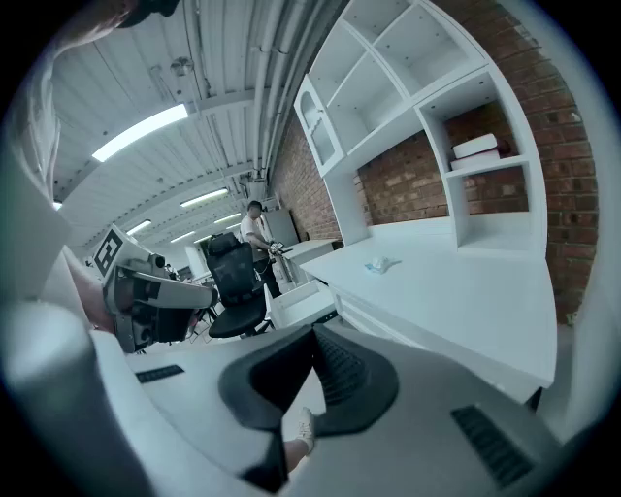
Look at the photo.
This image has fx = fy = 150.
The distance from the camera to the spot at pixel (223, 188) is 308.1 cm.
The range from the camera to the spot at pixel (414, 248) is 55.1 cm.
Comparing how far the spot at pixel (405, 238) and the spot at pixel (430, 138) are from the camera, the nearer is the spot at pixel (430, 138).
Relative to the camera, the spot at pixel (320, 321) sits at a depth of 59.2 cm.
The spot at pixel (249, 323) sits 100.4 cm from the camera.
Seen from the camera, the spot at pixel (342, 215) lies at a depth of 100.1 cm.
